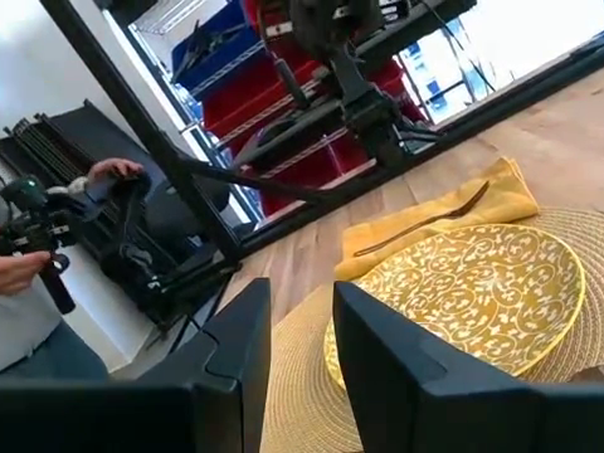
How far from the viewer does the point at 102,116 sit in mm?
2688

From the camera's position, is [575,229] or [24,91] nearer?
[575,229]

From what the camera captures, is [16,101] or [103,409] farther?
[16,101]

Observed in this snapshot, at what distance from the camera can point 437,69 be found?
9.192ft

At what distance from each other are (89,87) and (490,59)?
2.83 meters

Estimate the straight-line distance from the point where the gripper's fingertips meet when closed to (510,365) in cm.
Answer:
22.5

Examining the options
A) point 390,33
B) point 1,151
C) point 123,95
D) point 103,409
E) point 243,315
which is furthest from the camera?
point 1,151

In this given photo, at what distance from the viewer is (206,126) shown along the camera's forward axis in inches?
99.11

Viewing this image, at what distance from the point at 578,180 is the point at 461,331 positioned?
23.1 cm

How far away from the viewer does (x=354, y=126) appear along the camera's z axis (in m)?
0.70

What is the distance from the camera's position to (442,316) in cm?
35.9

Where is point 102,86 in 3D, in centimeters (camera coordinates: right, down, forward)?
(-34.6, -24.3, 67.5)

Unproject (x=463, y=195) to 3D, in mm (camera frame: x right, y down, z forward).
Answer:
(194, -37, 513)

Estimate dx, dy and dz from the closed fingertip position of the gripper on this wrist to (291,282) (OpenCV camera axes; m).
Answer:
(-0.018, 0.063, 0.492)

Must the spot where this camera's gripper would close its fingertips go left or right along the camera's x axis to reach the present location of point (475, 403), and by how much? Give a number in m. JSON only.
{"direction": "right", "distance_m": 0.020}

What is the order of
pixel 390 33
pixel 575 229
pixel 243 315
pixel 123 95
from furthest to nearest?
1. pixel 390 33
2. pixel 123 95
3. pixel 575 229
4. pixel 243 315

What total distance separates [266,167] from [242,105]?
1430 millimetres

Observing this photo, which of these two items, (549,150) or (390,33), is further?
(390,33)

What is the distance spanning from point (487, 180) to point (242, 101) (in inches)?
84.04

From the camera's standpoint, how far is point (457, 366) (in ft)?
0.21

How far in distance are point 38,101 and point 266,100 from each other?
4.659 ft

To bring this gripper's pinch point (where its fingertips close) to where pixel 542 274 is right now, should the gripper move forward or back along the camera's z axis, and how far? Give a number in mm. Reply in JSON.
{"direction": "forward", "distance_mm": 226}

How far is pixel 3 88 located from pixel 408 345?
2.92m

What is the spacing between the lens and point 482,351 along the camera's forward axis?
30.6 centimetres

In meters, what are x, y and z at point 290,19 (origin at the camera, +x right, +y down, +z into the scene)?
(-0.016, -0.250, 0.493)

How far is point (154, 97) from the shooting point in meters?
2.93

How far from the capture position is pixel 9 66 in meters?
2.29
